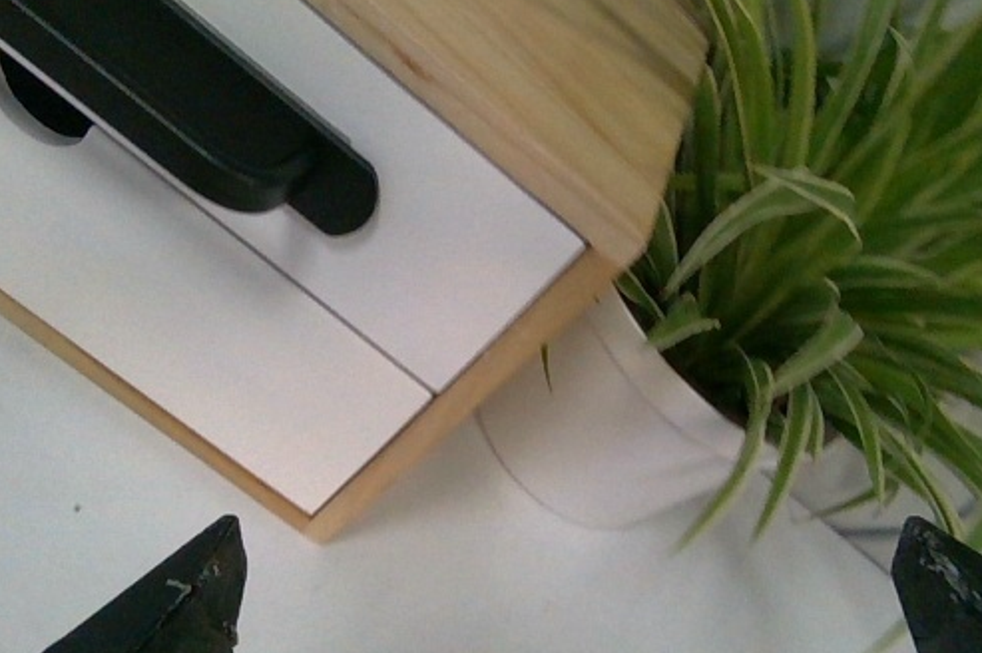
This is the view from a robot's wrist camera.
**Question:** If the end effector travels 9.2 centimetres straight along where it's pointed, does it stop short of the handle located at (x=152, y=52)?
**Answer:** yes

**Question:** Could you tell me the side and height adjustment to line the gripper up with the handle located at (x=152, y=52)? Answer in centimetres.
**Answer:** left 9.9 centimetres, up 3.5 centimetres

